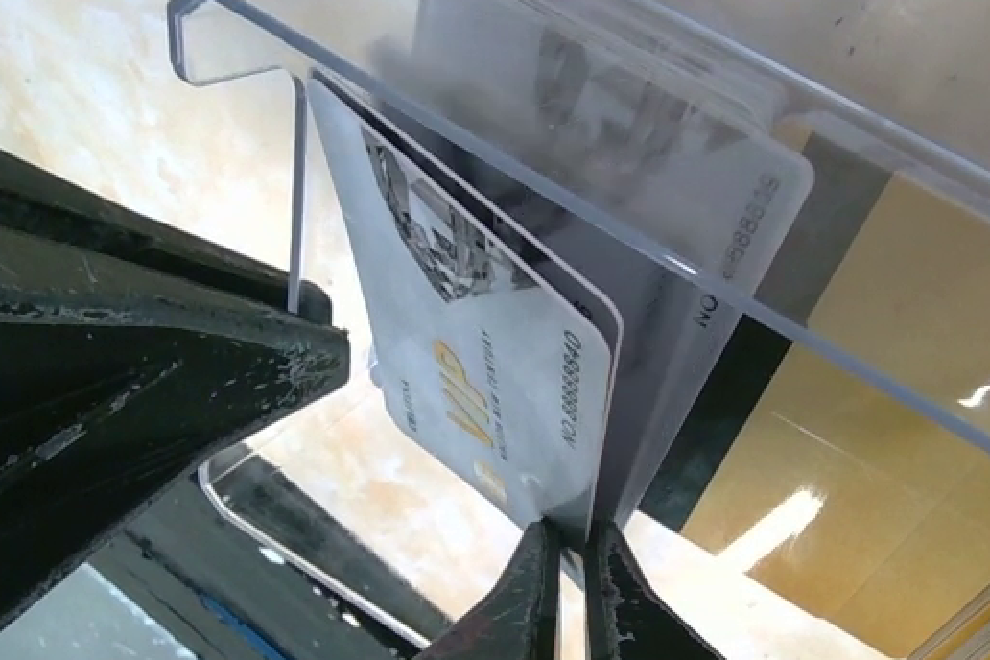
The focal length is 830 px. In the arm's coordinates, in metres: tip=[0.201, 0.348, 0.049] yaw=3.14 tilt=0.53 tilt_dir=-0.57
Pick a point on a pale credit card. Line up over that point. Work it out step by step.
Pale credit card: at (495, 357)
Where the gripper would land: (657, 434)
Gap right in the image: about -0.007 m
Gap up in the image: about 0.042 m
Image right, in the arm's axes = (cos(yaw), sin(yaw)) = (cos(3.14), sin(3.14)) = (-1.000, 0.002)
Image up, in the arm's axes = (-sin(yaw), cos(yaw)) = (-0.002, -1.000)
Move = gap right * image right + gap up * image up = -0.007 * (-1.000, 0.002) + 0.042 * (-0.002, -1.000) = (0.007, -0.042) m
Target = tip + move = (0.201, 0.348) + (0.007, -0.042) = (0.208, 0.306) m
Length of the move = sqrt(0.007^2 + (-0.042)^2) = 0.043 m
Lined up already (within 0.02 m)? 0.043 >= 0.02, so no
